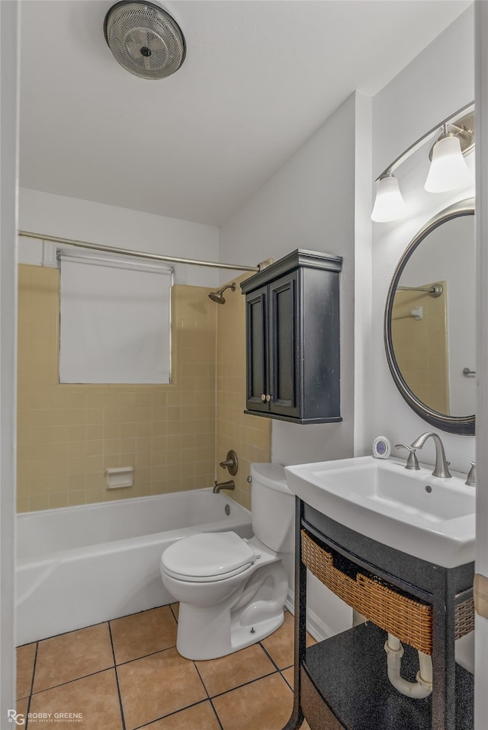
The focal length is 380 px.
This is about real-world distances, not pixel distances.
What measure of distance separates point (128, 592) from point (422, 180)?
93.6 inches

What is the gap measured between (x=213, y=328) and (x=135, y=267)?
0.76 m

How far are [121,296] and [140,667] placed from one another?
2201 mm

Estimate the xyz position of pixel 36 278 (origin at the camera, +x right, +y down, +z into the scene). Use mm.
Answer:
(-1386, -580, 2535)

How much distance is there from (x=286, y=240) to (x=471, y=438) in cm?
142

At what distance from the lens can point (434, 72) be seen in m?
1.40

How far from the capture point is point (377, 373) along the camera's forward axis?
165cm

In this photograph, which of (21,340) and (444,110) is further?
(21,340)

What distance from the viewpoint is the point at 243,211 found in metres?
2.71

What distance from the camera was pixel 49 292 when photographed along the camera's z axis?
2.56m

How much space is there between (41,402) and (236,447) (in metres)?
1.35

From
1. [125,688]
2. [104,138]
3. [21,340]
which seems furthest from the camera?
[21,340]

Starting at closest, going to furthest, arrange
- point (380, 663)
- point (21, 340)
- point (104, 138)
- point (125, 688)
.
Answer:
point (380, 663) < point (125, 688) < point (104, 138) < point (21, 340)

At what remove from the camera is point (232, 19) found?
1325mm

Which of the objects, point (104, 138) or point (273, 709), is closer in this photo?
point (273, 709)

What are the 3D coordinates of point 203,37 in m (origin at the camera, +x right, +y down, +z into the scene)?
(-0.15, -1.20, 1.39)

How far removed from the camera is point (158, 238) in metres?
2.92

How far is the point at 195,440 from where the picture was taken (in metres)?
2.98

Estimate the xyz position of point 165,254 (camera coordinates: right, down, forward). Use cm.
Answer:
(-61, -86, 294)

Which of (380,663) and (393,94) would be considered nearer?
(380,663)

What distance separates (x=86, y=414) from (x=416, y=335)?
2171 mm

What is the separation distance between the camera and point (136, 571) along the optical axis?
2023mm

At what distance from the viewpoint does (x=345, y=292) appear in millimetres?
1719
